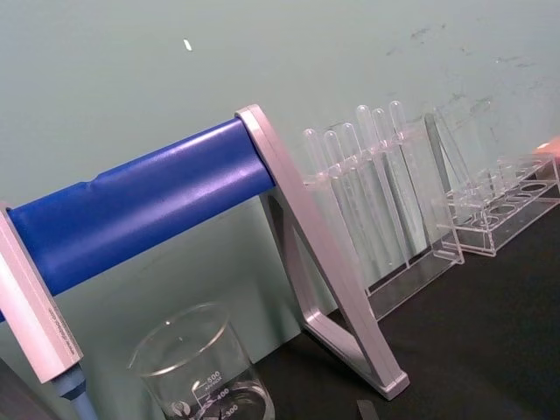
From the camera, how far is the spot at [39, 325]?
208 millimeters
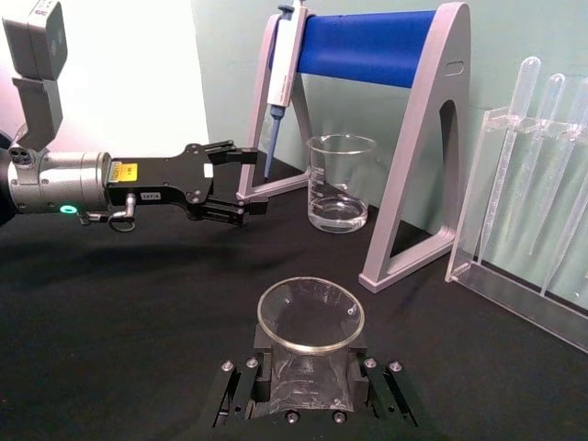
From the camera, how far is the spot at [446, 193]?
429 millimeters
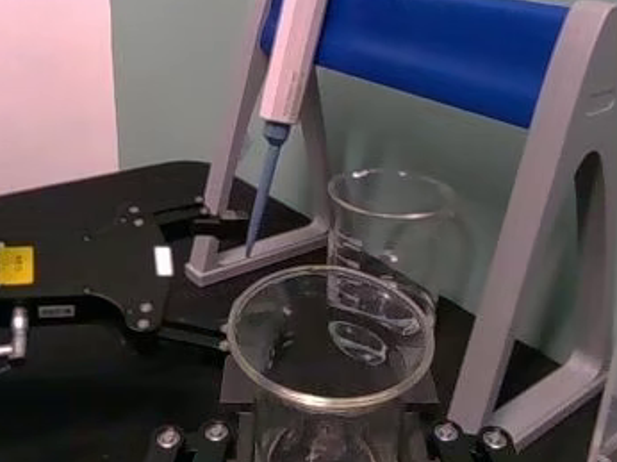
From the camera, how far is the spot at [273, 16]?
517 millimeters
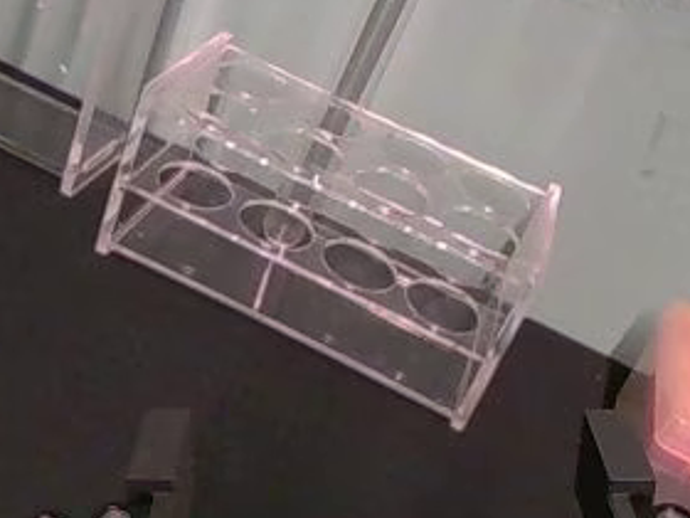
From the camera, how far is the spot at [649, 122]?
385 millimeters
